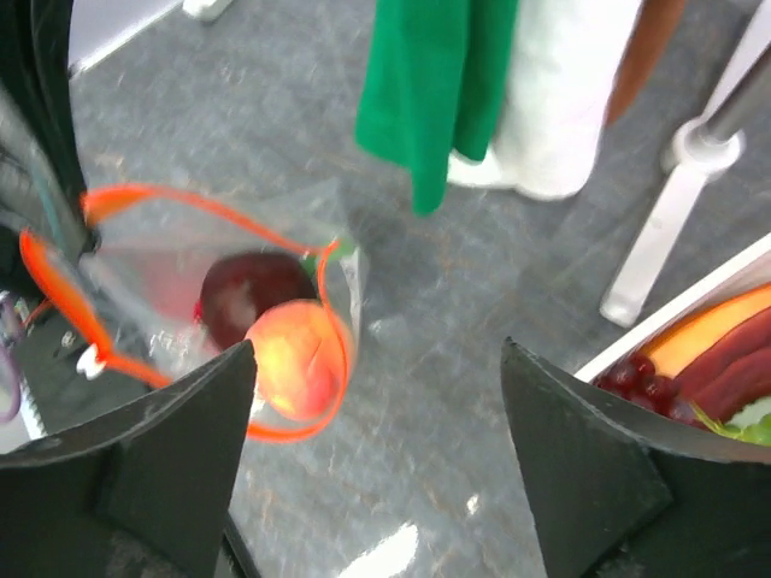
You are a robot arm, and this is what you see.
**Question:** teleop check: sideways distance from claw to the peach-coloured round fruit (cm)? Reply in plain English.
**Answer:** It's 4.4 cm left.

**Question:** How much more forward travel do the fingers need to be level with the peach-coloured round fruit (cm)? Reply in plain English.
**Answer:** The peach-coloured round fruit: 6.3 cm.

